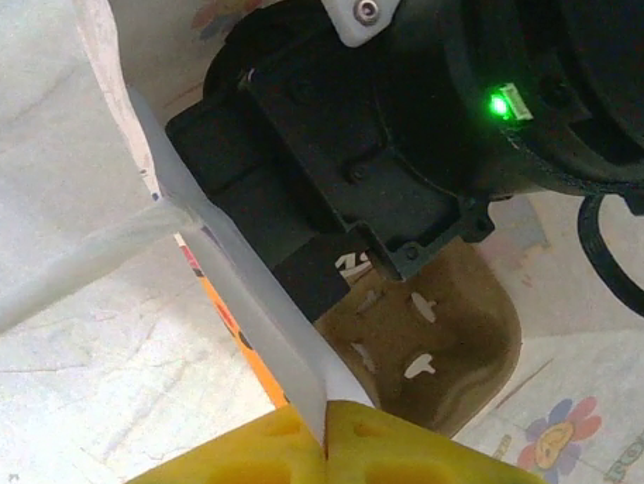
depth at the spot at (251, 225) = 14 cm
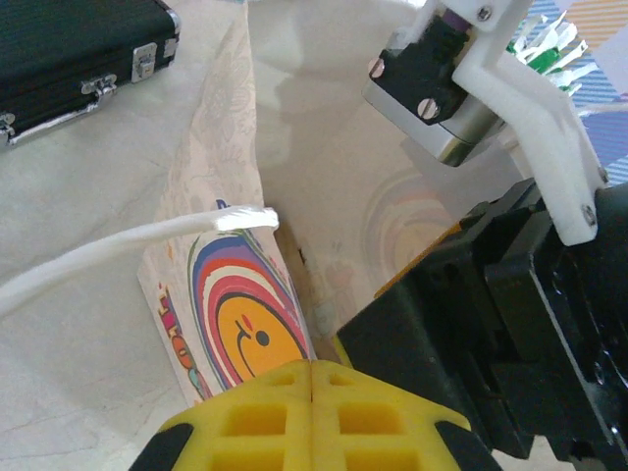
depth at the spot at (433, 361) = 10 cm
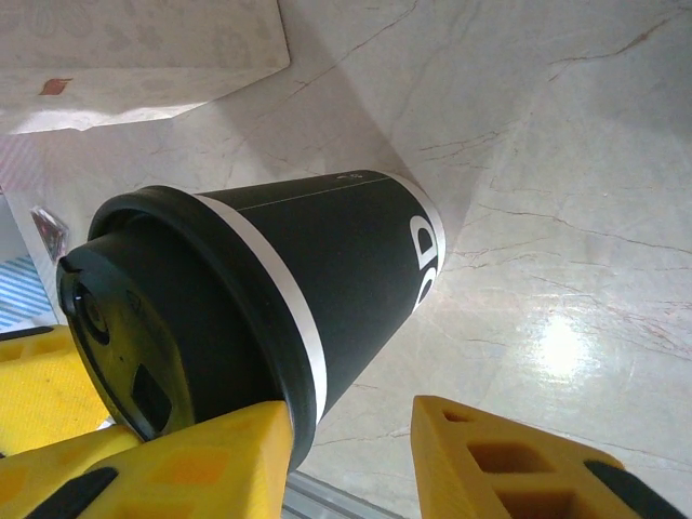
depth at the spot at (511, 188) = 15 cm
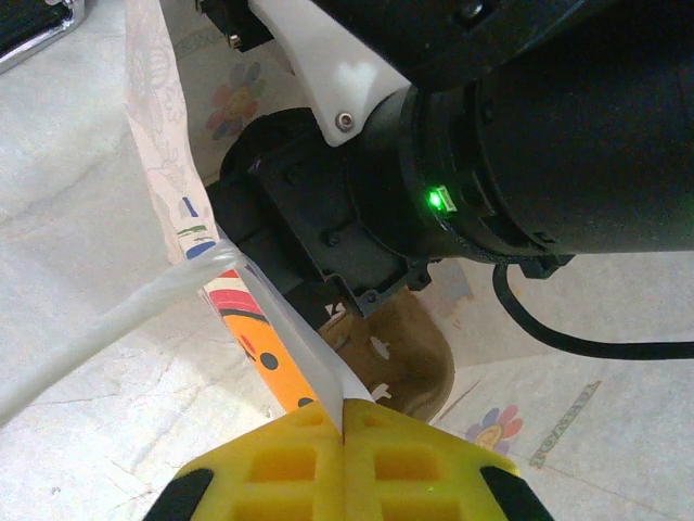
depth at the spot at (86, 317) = 29 cm
